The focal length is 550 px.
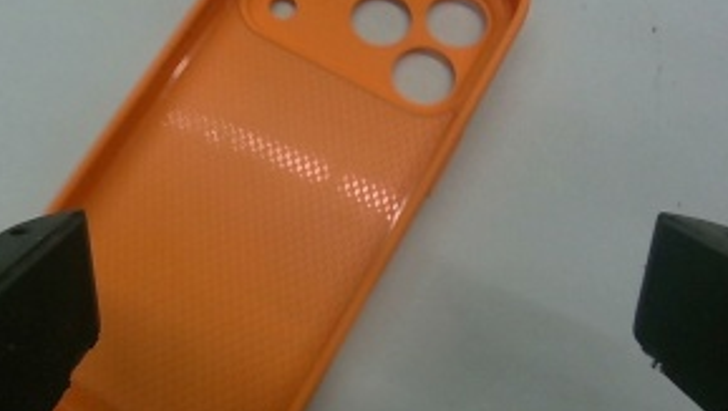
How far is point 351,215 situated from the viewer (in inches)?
5.42

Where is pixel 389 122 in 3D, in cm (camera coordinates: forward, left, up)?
(14.5, -0.6, 2.2)

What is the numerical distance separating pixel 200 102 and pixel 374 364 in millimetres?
80

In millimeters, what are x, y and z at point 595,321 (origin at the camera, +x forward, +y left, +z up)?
(136, -55, -28)

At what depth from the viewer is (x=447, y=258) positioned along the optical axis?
0.138 meters

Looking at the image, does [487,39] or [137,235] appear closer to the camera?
[137,235]

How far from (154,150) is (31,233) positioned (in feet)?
0.212

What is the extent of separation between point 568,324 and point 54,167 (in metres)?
0.136

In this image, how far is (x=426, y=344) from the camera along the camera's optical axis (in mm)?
132

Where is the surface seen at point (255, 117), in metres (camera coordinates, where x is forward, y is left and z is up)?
(0.143, 0.029, 0.023)

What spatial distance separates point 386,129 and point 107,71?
0.260ft

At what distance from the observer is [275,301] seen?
0.430ft

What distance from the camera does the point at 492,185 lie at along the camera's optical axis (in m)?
0.144

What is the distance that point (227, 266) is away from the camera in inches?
5.21

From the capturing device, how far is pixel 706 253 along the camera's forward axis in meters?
0.082

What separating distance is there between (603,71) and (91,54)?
14.2cm

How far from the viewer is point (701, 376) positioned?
8.5cm

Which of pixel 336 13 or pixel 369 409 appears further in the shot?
pixel 336 13

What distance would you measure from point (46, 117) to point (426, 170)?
0.103 metres

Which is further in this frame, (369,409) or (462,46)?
(462,46)

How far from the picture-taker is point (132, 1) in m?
0.153
